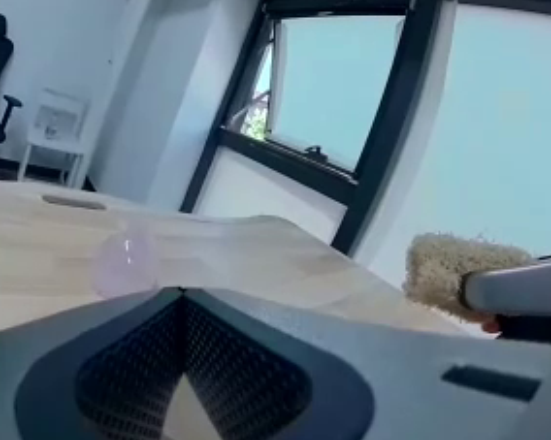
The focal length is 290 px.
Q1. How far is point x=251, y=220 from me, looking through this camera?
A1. 83.5 centimeters.

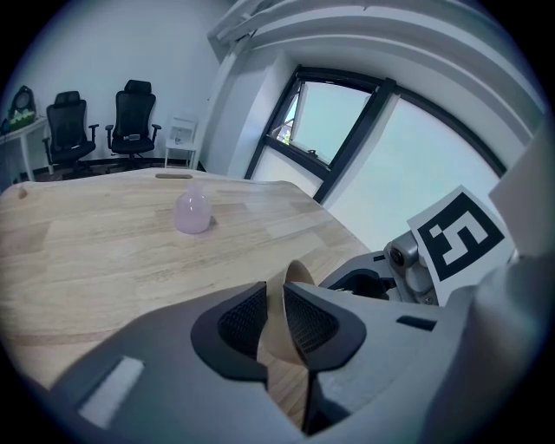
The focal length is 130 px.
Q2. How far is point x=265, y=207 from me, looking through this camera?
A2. 44.9 centimeters.

